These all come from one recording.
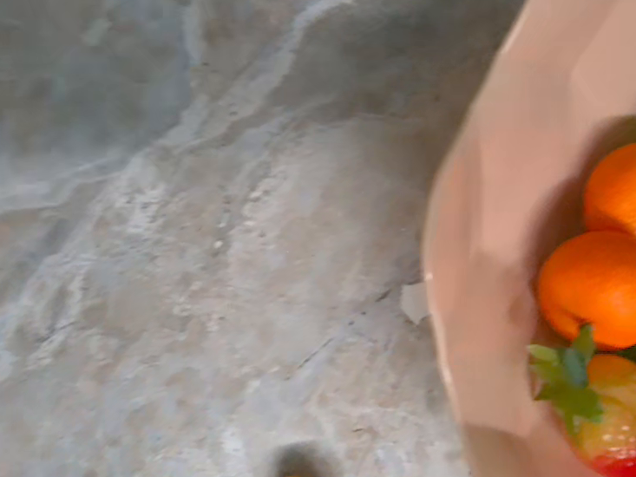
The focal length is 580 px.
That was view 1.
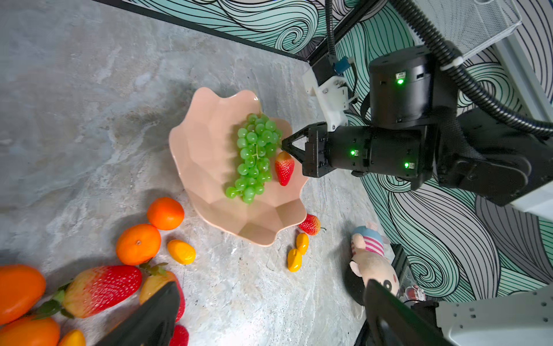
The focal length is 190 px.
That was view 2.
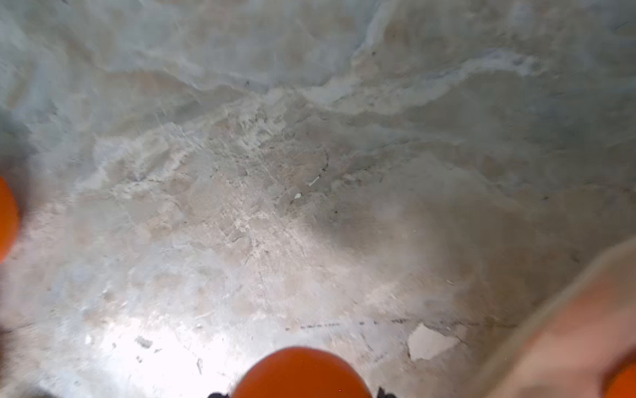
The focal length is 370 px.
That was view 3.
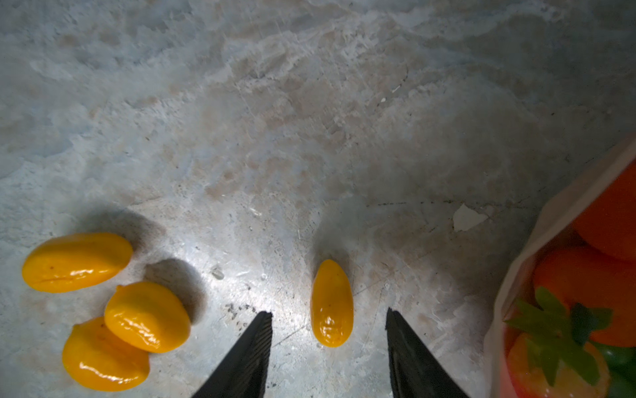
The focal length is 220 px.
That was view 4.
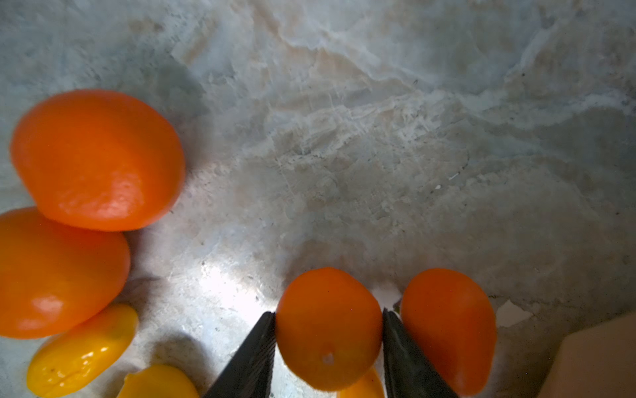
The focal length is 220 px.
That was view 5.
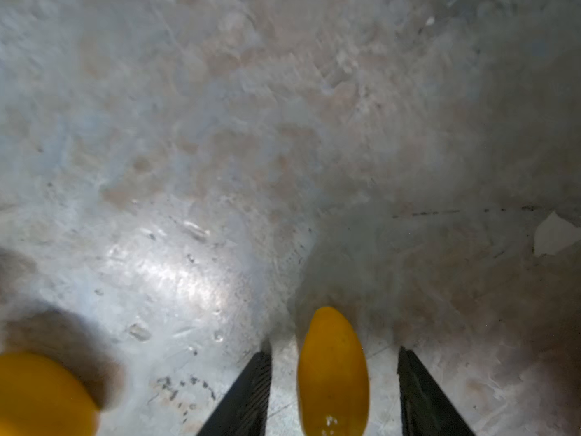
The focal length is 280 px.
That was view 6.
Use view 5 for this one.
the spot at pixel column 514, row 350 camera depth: 12.3cm
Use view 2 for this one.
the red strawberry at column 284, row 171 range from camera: 36.1cm
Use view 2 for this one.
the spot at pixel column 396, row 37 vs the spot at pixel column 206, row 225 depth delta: 29.2cm
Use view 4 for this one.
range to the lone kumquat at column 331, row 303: 10.7cm
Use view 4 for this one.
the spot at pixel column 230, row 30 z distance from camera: 10.6cm
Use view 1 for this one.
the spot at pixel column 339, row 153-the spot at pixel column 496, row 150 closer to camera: the spot at pixel column 496, row 150
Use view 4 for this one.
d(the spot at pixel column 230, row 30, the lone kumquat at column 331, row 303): 13.1cm
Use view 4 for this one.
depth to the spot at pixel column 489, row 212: 13.1cm
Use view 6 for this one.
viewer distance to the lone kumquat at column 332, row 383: 7.9cm
